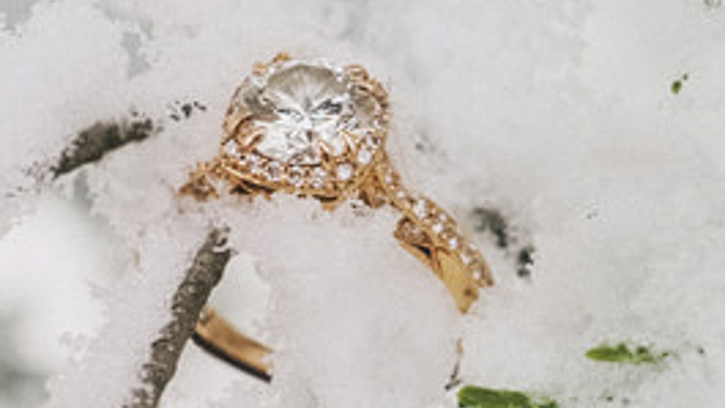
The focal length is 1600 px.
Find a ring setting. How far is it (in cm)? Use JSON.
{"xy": [332, 160], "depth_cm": 8.8}
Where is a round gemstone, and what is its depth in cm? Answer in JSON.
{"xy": [305, 110], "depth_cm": 8.8}
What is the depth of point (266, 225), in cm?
9.0
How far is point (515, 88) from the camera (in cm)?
9.8
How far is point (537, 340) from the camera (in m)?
0.087
